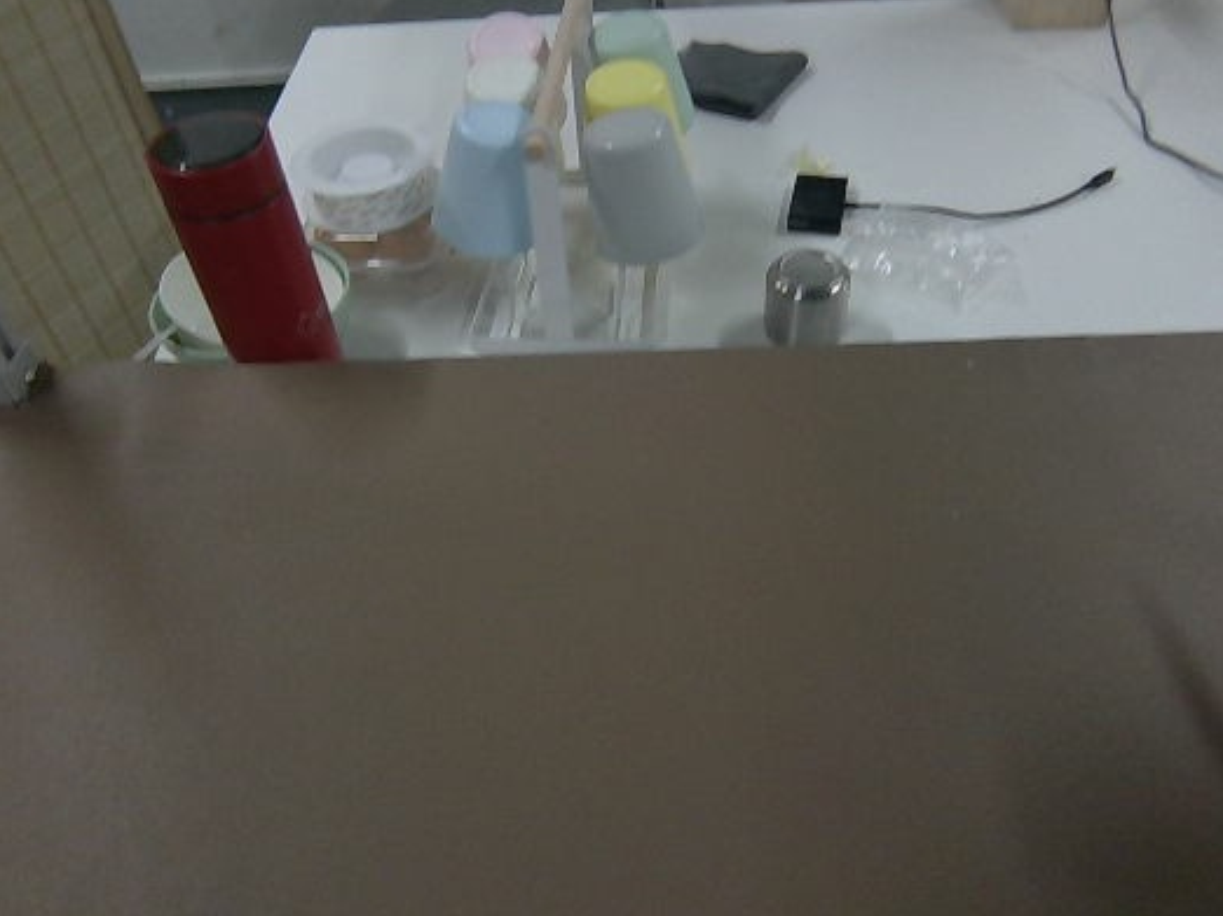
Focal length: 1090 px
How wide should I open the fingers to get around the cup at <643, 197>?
6.3 cm

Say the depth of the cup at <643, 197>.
67.9 cm

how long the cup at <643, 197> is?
9.4 cm

